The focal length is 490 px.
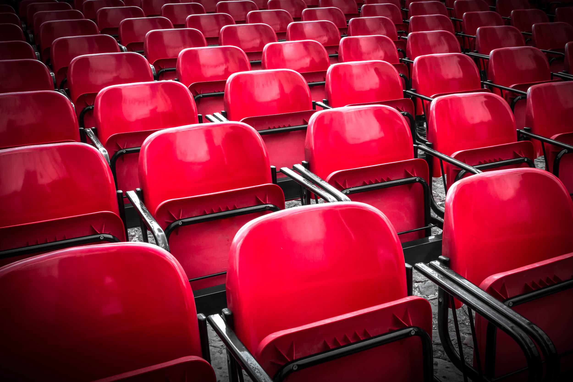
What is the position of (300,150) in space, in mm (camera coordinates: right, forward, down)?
(83, 2814, -236)

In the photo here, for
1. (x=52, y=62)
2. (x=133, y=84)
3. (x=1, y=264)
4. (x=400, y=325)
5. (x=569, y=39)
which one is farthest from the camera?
(x=569, y=39)

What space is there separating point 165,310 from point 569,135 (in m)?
2.28

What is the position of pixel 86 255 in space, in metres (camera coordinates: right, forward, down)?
(-0.45, 1.10, 0.15)

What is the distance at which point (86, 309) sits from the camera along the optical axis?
3.55 ft

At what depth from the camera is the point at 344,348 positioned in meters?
1.13

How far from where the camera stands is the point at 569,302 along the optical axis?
1.43 meters

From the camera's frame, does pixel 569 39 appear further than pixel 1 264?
Yes

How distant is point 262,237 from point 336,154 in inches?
40.3

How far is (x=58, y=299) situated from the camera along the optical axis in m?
1.06

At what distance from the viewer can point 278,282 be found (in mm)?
1259

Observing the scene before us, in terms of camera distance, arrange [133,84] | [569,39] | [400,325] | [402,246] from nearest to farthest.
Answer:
[400,325], [402,246], [133,84], [569,39]

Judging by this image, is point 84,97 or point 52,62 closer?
point 84,97

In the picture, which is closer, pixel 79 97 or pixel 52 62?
pixel 79 97

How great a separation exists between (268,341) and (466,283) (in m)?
0.57

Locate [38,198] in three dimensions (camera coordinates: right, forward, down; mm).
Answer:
(-895, 1759, 26)

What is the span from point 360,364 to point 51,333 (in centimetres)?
72

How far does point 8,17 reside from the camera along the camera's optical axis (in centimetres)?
452

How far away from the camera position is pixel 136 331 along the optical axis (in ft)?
3.67

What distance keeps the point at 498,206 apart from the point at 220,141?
3.53 feet

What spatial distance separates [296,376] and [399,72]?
11.2ft

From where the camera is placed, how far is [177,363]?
1.04m

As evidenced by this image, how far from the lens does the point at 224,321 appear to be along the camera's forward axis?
1.21 meters
